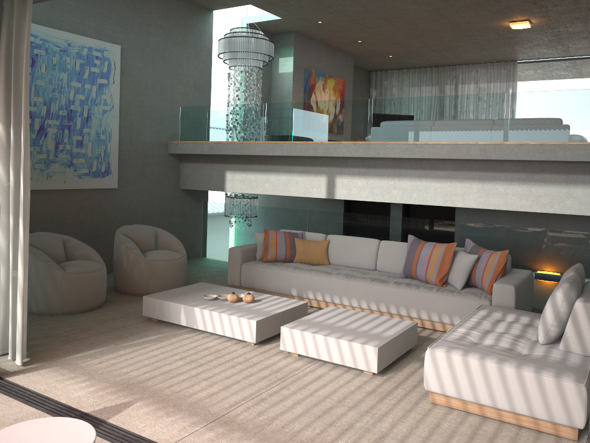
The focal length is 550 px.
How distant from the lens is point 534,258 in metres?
6.71

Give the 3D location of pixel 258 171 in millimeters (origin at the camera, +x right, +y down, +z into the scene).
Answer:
(-539, -749, 8167)

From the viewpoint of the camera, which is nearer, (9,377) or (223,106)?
(9,377)

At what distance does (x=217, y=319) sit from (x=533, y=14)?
751 cm

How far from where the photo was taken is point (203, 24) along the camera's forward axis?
9.16 meters

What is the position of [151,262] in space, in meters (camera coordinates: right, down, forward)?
(-1.74, 0.49, 6.70)

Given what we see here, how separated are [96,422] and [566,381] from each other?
2.90 meters

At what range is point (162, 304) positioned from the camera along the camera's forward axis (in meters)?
5.55

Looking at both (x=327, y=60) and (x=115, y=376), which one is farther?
(x=327, y=60)

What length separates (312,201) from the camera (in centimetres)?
964

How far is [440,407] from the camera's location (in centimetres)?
390

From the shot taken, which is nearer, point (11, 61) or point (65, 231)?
point (11, 61)

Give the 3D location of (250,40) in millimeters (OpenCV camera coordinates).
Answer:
(-750, -3063, 9126)

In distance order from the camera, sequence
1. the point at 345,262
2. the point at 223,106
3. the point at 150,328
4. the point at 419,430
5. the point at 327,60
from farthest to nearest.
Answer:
the point at 327,60 → the point at 223,106 → the point at 345,262 → the point at 150,328 → the point at 419,430

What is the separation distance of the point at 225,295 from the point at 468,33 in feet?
24.9

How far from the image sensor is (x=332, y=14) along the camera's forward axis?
30.8 feet

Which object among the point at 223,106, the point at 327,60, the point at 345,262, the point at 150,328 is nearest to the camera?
the point at 150,328

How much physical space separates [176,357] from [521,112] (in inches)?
176

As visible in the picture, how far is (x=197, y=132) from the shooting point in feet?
28.4

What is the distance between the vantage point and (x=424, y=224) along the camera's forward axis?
7.40m

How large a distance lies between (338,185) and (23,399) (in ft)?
15.5

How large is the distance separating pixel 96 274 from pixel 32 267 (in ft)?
2.08

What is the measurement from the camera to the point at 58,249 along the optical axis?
6.19 meters
